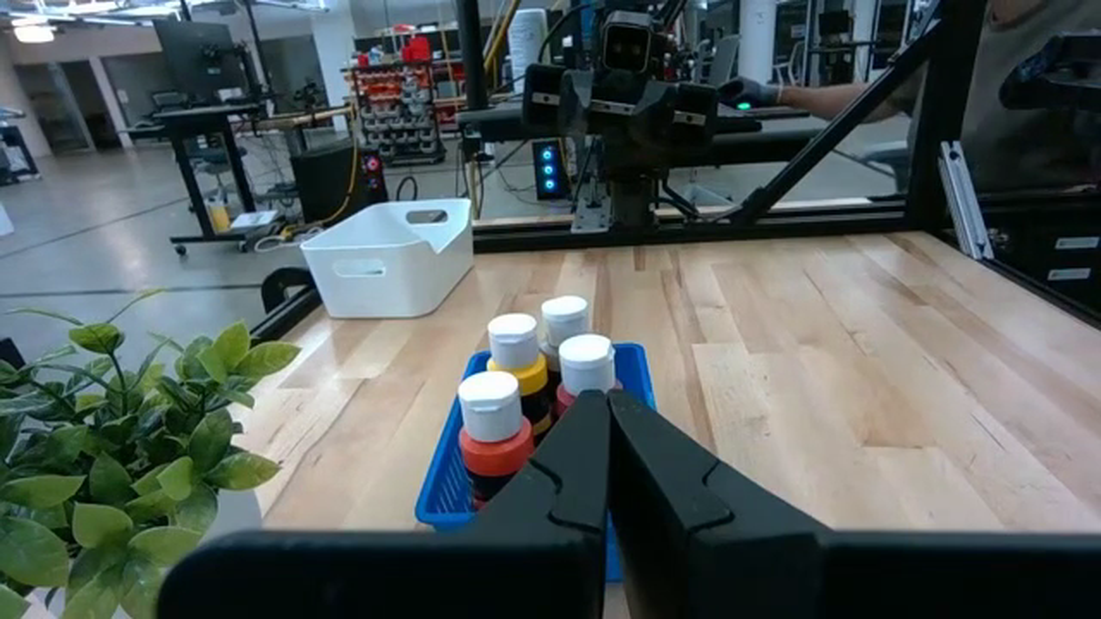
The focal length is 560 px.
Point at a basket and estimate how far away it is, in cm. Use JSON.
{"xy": [444, 509], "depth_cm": 27.4}
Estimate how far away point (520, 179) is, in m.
4.868
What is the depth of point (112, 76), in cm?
485.4
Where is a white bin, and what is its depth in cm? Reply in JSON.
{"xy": [387, 263], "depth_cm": 55.5}
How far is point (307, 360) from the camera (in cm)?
51.9
